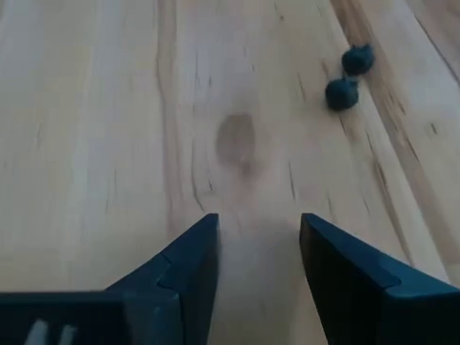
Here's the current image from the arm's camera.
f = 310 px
Q: How wide is the small dark berry at pixel x=358, y=57, so I know how far to open the claw? Reply in plain English.
A: Somewhere near 1.4 cm.
